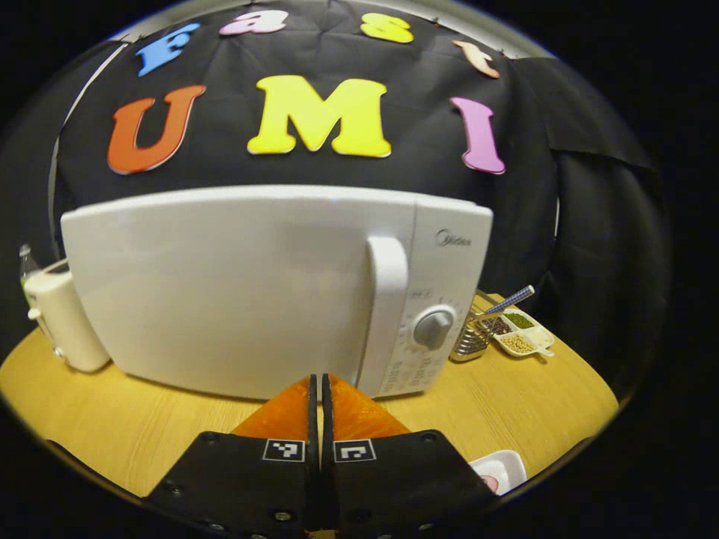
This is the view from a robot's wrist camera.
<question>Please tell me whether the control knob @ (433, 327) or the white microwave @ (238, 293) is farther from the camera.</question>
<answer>control knob</answer>
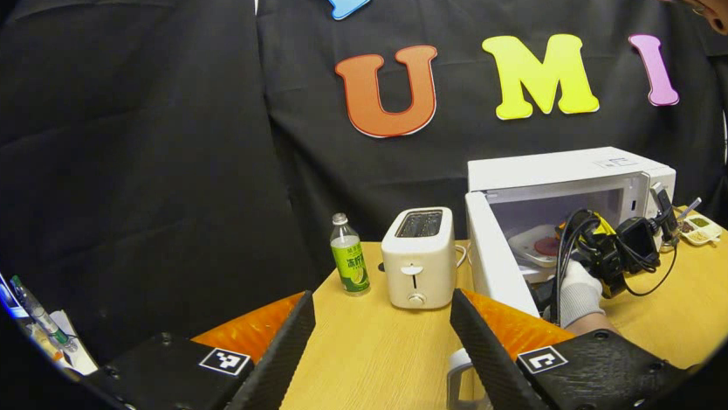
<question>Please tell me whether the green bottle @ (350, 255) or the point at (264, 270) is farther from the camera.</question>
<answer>point at (264, 270)</answer>
